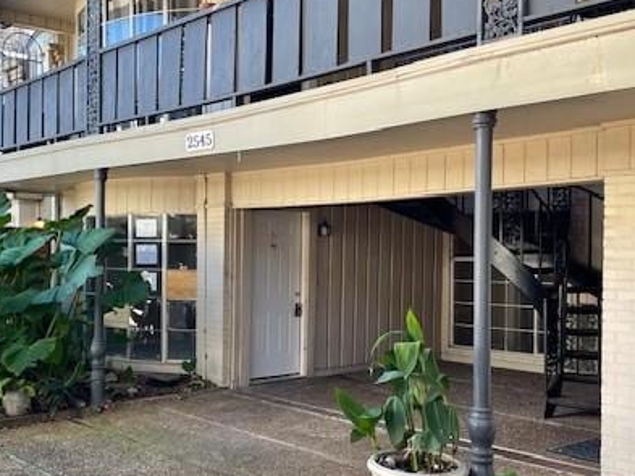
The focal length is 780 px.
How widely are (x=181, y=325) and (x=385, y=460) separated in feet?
19.0

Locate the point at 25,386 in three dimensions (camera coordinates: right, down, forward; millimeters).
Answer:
(-3098, 1576, 8005)

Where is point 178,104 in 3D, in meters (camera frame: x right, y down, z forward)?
(-1.41, -1.35, 7.83)

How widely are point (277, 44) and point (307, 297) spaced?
4.41 metres

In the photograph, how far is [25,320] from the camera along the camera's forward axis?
27.2ft

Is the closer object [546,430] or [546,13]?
[546,13]

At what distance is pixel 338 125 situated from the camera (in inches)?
238

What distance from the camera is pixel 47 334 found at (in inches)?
332

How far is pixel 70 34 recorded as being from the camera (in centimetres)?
1253

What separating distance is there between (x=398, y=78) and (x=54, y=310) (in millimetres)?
4934

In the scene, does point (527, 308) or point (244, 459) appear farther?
point (527, 308)

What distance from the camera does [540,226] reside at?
10.7 m

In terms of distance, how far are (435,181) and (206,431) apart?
10.6 feet

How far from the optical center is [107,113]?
8.81m

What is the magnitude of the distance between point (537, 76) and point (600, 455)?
3.31m

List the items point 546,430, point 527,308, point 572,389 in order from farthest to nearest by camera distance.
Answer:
point 527,308, point 572,389, point 546,430

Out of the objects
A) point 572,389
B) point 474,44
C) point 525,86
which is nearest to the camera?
point 525,86

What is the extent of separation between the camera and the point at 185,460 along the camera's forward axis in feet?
21.3

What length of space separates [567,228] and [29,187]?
7.74 m

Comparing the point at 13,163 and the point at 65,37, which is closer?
the point at 13,163

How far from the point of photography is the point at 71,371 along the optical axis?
28.6 ft

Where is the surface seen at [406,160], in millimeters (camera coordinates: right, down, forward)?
(841, -740, 7604)

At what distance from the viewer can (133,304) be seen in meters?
8.87
